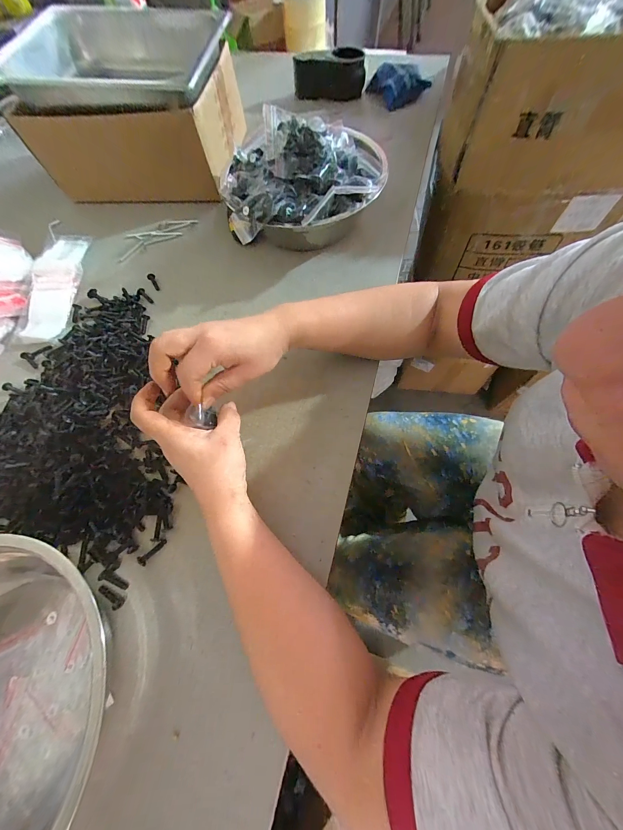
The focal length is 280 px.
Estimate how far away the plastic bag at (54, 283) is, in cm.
46.4
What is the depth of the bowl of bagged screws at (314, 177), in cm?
43.0
